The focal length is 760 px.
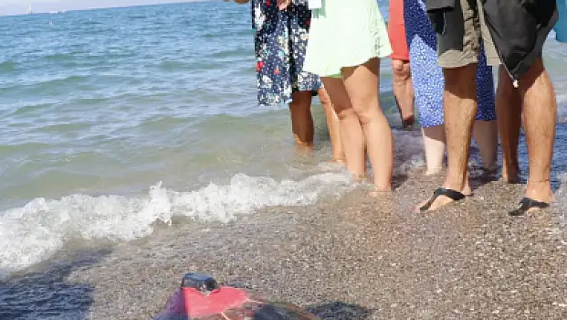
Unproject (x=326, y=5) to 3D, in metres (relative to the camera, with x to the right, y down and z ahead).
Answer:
(0.27, -0.97, 4.75)

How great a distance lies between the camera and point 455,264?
3.54 meters

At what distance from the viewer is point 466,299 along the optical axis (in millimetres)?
3154

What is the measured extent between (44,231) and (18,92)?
29.5ft

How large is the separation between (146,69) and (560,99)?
8813 millimetres

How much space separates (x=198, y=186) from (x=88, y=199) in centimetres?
91

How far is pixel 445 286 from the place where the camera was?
332cm

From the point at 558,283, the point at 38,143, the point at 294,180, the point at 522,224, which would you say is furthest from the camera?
the point at 38,143

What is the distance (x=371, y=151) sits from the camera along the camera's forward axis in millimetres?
4975

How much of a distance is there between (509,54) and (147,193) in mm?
3324

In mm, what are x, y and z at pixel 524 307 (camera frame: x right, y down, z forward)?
(945, 579, 2990)

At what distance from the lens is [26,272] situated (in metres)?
4.28

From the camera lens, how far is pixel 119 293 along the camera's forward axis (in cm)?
381

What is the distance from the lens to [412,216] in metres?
4.38

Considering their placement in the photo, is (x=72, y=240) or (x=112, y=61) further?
(x=112, y=61)

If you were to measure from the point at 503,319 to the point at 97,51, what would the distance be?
1862cm

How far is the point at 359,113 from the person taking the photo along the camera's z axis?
4.89m

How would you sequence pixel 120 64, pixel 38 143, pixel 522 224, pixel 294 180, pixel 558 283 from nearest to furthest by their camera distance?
pixel 558 283, pixel 522 224, pixel 294 180, pixel 38 143, pixel 120 64

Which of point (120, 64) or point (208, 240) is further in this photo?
point (120, 64)

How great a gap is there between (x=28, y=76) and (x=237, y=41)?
6.42m

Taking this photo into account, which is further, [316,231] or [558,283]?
[316,231]

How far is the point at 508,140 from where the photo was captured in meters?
4.58

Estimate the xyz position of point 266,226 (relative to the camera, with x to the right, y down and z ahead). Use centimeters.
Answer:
(-11, 41, 465)
